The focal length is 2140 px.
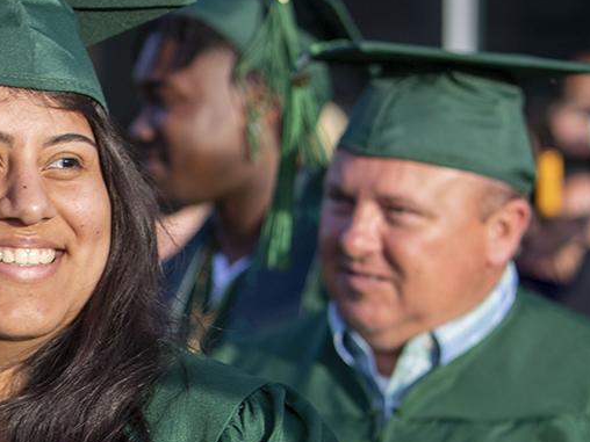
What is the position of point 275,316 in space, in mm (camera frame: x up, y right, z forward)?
(-203, -41, 4577)

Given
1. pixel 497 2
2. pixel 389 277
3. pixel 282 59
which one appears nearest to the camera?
pixel 389 277

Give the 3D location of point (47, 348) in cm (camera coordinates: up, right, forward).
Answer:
(-16, -31, 267)

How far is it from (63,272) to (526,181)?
1.43 meters

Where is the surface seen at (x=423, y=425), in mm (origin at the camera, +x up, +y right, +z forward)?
(-343, 215, 3598)

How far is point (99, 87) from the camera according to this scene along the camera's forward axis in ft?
8.74

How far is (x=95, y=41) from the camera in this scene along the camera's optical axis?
9.64ft

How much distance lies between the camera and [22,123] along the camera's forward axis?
102 inches

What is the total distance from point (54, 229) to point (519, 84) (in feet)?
5.04

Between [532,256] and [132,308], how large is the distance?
3.92 meters

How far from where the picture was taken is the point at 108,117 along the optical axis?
2.68 meters

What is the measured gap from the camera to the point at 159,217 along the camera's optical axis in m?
2.86

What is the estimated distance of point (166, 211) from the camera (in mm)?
3353

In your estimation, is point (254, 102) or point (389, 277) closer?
point (389, 277)

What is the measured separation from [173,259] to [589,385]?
1436mm

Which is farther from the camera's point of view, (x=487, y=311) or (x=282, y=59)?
(x=282, y=59)

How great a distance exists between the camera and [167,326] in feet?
8.91

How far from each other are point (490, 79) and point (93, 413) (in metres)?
1.53

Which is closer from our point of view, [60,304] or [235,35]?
[60,304]

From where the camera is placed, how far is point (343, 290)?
3693mm

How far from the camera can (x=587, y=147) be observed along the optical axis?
8.37 m

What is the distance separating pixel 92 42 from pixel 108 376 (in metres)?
0.55

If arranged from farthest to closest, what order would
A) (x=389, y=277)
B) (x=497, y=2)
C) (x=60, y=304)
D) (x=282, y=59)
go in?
(x=497, y=2), (x=282, y=59), (x=389, y=277), (x=60, y=304)
